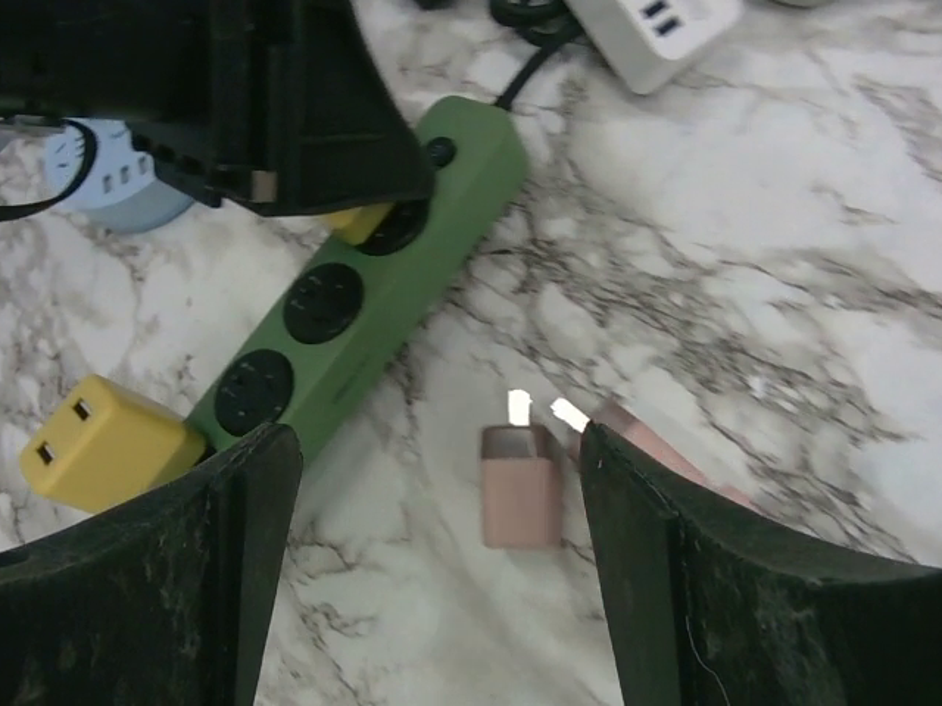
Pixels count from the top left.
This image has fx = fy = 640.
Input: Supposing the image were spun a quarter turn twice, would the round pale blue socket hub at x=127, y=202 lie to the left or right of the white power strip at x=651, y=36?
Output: right
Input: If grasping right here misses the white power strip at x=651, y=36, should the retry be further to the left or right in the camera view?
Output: right
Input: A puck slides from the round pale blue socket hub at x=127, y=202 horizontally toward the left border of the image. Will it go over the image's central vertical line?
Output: no
